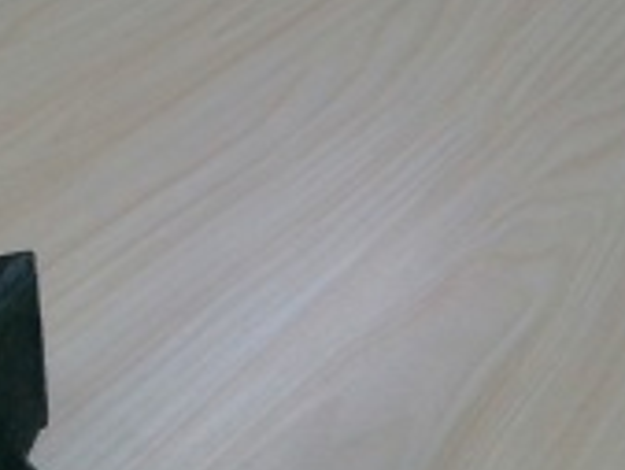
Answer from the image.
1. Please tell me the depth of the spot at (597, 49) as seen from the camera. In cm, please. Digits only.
40.7
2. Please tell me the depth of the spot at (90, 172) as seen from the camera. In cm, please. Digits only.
32.4
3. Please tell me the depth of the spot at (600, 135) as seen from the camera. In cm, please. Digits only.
36.8
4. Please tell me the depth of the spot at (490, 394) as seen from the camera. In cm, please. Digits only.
27.7
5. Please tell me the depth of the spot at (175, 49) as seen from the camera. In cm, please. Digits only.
37.7
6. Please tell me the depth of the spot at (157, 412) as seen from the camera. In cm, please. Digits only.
26.0
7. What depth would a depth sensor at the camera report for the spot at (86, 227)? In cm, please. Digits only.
30.5
